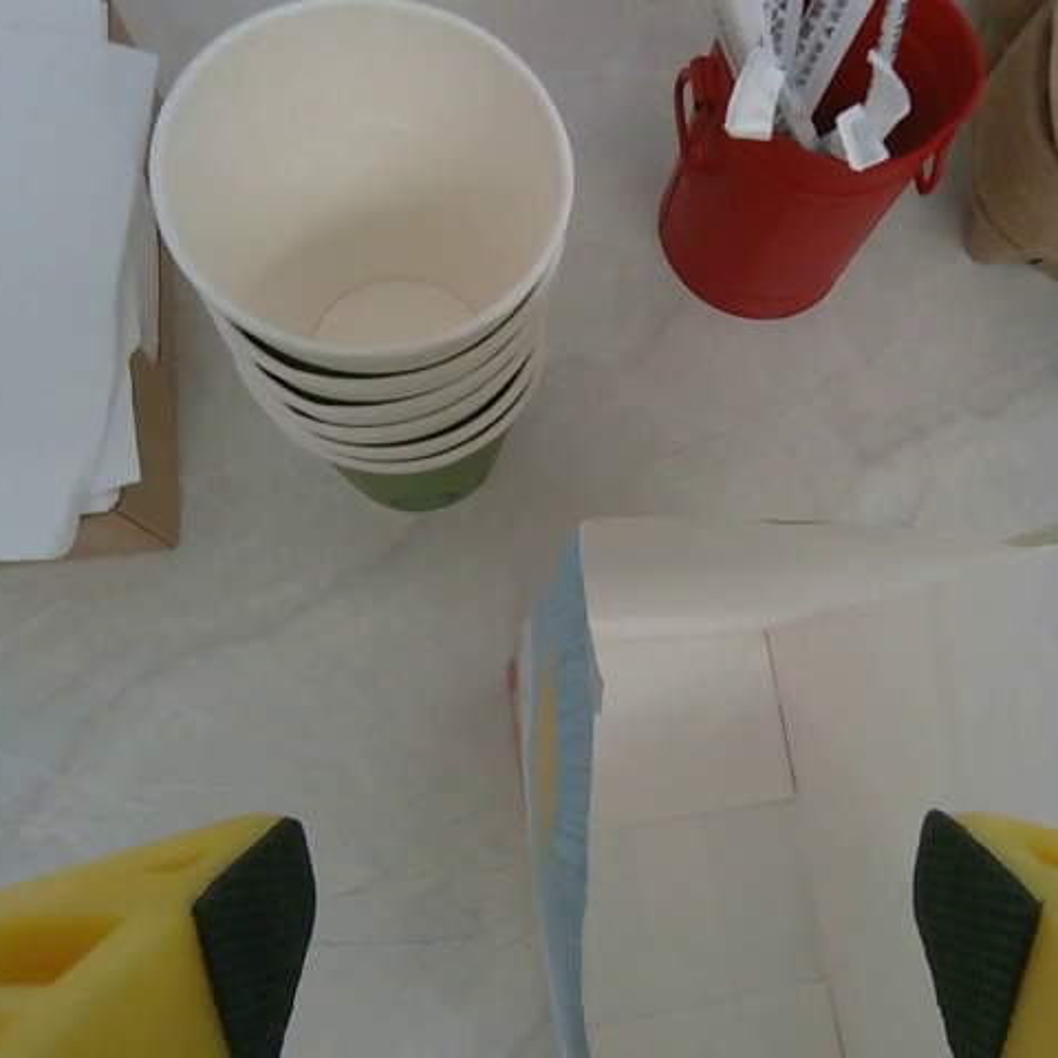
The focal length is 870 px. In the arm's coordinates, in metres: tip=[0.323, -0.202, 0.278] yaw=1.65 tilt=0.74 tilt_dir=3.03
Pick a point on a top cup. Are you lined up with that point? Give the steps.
Top cup: pixel (362, 170)
Where the gripper would land, going straight down: (501, 794)
Offset right in the picture: about -0.049 m
Offset up in the picture: about 0.171 m
Picture right, in the arm's axes = (cos(yaw), sin(yaw)) = (cos(1.65), sin(1.65)) = (-0.079, 0.997)
Picture up, in the arm's axes = (-sin(yaw), cos(yaw)) = (-0.997, -0.079)
Move = offset right * picture right + offset up * picture up = -0.049 * (-0.079, 0.997) + 0.171 * (-0.997, -0.079) = (-0.167, -0.062) m
Target = tip + move = (0.323, -0.202) + (-0.167, -0.062) = (0.156, -0.264) m
Length of the move = sqrt((-0.167)^2 + (-0.062)^2) = 0.178 m
Lined up (within 0.02 m)? 0.178 >= 0.02, so no
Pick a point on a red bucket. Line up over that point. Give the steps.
Red bucket: pixel (763, 221)
Where the gripper would land, going straight down: (501, 794)
Offset right in the picture: about 0.092 m
Offset up in the picture: about 0.210 m
Picture right, in the arm's axes = (cos(yaw), sin(yaw)) = (cos(1.65), sin(1.65)) = (-0.079, 0.997)
Picture up, in the arm's axes = (-sin(yaw), cos(yaw)) = (-0.997, -0.079)
Move = offset right * picture right + offset up * picture up = 0.092 * (-0.079, 0.997) + 0.210 * (-0.997, -0.079) = (-0.217, 0.075) m
Target = tip + move = (0.323, -0.202) + (-0.217, 0.075) = (0.106, -0.127) m
Length of the move = sqrt((-0.217)^2 + 0.075^2) = 0.230 m
Already lined up (within 0.02 m)? 0.230 >= 0.02, so no
